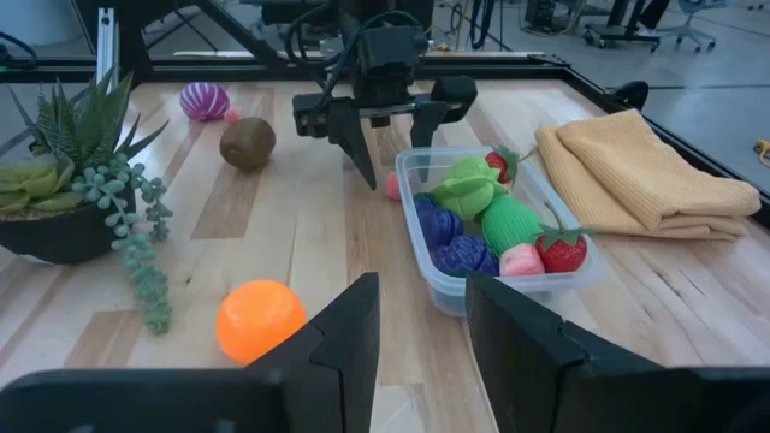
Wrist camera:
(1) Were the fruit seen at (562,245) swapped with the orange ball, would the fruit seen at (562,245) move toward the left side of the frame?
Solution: Yes.
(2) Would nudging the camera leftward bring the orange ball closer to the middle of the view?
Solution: Yes.
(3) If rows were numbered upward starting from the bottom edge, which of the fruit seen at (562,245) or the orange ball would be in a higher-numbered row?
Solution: The fruit.
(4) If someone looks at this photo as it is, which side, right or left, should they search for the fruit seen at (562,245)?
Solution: Right.
